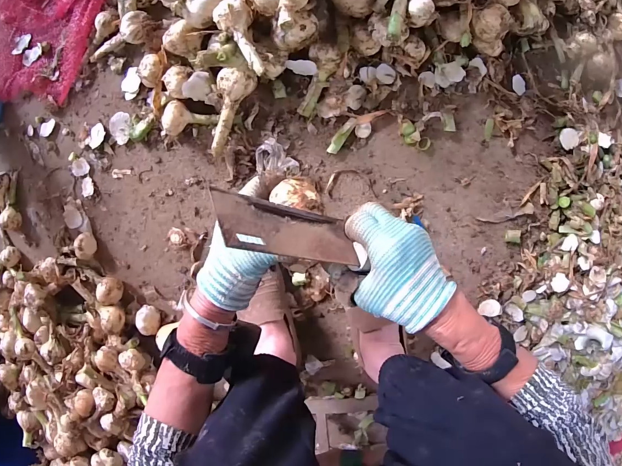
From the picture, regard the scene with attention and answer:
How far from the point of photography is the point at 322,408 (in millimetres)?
548

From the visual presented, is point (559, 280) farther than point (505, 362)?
Yes

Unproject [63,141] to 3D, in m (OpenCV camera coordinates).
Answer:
(-0.412, -0.149, 0.432)

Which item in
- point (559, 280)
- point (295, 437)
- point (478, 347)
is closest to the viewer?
point (295, 437)

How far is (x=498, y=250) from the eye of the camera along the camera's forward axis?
49.9cm

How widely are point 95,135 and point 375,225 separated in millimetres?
444

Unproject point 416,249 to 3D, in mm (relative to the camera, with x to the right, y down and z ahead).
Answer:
(83, 13, 260)

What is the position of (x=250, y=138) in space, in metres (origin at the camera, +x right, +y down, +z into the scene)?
(-0.084, -0.129, 0.445)

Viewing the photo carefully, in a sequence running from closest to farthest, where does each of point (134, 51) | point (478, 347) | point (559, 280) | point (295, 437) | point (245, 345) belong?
point (295, 437) → point (478, 347) → point (245, 345) → point (134, 51) → point (559, 280)

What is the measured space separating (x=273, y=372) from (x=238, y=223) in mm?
204

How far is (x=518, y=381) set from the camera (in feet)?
0.83

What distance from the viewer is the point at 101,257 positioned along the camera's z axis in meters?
0.48

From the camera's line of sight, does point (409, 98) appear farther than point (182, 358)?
Yes

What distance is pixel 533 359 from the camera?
0.26 meters

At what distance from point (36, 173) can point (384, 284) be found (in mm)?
595

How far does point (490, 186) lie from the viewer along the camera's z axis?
0.47 meters

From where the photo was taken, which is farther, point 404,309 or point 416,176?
point 416,176

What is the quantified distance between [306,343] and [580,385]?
0.58 meters

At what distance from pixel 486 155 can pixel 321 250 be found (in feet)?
1.16

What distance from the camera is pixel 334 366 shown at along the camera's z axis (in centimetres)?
54.5

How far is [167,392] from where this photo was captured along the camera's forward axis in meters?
0.27

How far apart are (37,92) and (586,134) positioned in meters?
0.91

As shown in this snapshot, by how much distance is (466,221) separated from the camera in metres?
0.48
